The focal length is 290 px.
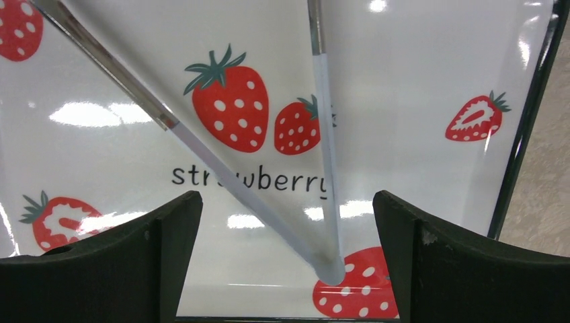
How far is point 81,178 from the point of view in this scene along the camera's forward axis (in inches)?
7.24

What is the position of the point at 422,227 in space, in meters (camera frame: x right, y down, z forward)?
(0.044, 0.021, 0.097)

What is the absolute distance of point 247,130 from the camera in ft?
0.614

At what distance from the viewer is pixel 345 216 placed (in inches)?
8.25

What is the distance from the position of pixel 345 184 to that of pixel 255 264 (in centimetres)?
8.8

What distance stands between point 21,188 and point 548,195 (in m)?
0.377

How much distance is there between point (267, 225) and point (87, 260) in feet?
0.475

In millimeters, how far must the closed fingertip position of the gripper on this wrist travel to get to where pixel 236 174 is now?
57

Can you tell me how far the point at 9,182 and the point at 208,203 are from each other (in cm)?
12.2

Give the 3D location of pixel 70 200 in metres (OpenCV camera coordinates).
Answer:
(-0.143, 0.023, 0.186)

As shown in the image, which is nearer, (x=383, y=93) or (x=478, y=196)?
(x=383, y=93)

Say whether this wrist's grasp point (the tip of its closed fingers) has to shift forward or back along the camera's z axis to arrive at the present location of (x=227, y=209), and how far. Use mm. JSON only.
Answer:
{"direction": "forward", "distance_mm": 50}

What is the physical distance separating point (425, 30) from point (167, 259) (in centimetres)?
19.2

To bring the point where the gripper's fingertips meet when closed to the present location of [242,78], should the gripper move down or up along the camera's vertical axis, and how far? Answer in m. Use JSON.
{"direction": "up", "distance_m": 0.069}

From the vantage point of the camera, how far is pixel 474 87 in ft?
0.637

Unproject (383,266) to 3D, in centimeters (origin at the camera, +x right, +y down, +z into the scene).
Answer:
(7.1, 7.7, 22.2)

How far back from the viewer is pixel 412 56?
185mm

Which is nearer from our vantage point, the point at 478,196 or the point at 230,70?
the point at 230,70

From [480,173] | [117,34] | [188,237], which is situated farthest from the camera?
[480,173]

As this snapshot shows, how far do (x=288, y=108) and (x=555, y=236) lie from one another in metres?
0.246

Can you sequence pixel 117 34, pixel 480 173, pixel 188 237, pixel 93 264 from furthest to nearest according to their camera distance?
pixel 480 173
pixel 117 34
pixel 188 237
pixel 93 264

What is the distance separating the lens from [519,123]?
0.669 feet

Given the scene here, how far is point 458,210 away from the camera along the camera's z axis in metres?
0.216

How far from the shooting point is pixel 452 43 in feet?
0.607

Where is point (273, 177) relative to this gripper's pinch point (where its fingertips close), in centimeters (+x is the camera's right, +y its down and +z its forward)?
(-1.0, -0.8, 4.8)

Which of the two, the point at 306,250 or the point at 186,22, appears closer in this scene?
the point at 186,22

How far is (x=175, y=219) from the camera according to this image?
11.5cm
